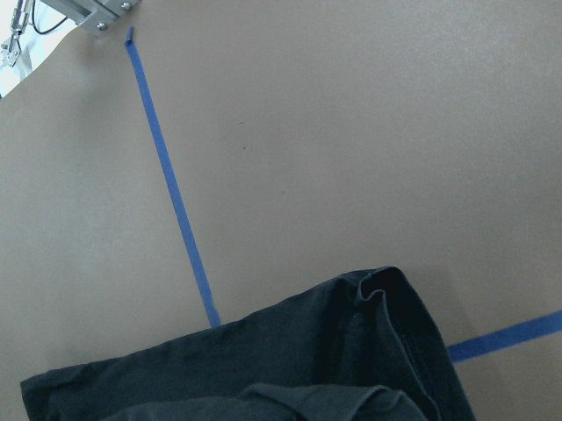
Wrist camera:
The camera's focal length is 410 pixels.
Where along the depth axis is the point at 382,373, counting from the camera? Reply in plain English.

0.239 m.

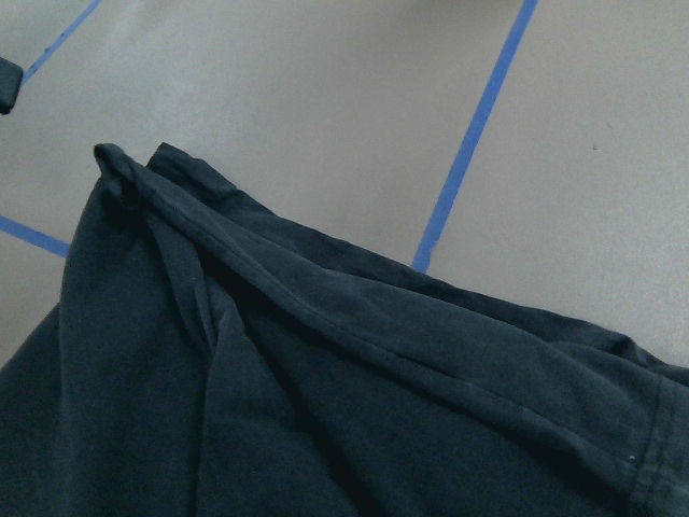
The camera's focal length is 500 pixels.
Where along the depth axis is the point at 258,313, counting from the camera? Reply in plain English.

0.269 m.

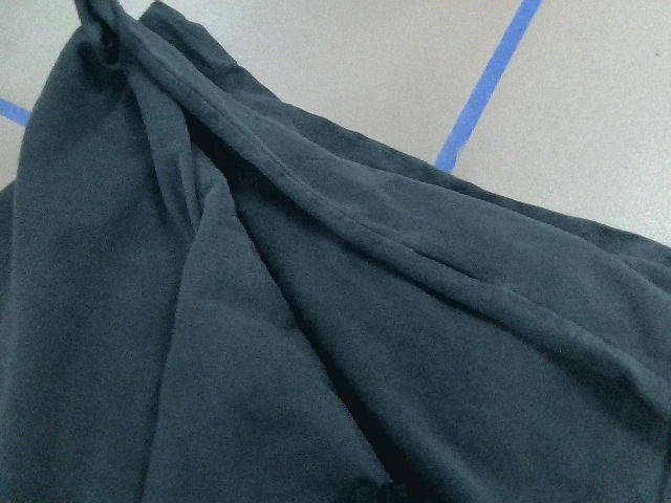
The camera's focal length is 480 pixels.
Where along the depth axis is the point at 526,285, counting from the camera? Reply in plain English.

0.178 m.

